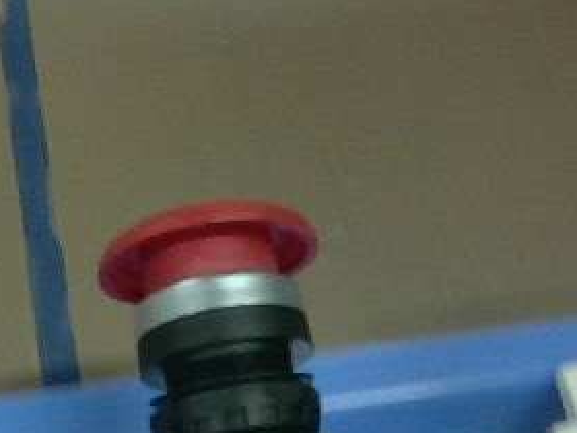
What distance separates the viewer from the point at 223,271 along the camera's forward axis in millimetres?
162

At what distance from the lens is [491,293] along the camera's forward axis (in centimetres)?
28.6

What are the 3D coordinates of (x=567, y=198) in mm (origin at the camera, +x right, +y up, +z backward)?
(85, 5, -306)

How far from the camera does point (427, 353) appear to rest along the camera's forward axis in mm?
227

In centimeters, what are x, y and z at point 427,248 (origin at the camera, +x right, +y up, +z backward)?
(4.1, -1.0, -29.0)

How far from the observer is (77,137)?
0.955ft

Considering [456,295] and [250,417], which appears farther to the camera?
[456,295]

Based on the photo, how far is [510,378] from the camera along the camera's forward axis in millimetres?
227

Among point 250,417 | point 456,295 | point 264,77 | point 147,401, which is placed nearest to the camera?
point 250,417

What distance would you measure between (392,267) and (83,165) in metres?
0.096

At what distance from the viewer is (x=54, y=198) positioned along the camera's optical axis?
11.01 inches

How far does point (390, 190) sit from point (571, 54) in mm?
86

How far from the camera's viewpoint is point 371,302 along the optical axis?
0.915 feet

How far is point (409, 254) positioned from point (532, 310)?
1.52 inches

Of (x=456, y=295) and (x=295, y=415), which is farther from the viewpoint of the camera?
(x=456, y=295)

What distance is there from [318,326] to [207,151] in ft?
0.213

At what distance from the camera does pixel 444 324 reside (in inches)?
10.95

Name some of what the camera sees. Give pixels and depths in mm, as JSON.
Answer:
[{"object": "button", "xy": [215, 355], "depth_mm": 156}]
